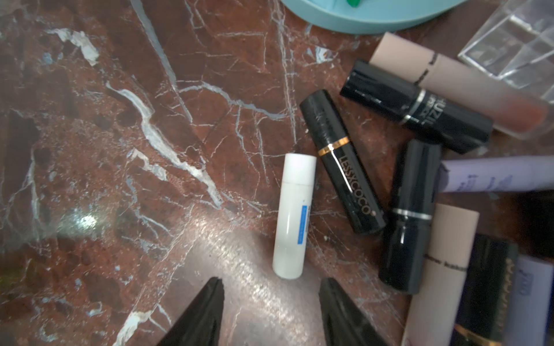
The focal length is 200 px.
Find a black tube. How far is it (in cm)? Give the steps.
Position in the image: (337, 153)
Edges: (327, 170), (357, 156)
Span in pixels = sqrt((357 - 327)**2 + (170 - 156)**2) = 33 px
Real span ~ 1.8 cm
Distance = focal length * real span / span in pixels = 200 * 1.8 / 33 = 10.9 cm
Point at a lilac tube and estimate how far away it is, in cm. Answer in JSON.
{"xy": [468, 178], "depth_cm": 10.0}
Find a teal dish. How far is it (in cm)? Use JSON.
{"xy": [378, 16], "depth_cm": 11.7}
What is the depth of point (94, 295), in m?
0.152
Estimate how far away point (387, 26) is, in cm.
11.0
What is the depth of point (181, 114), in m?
0.142
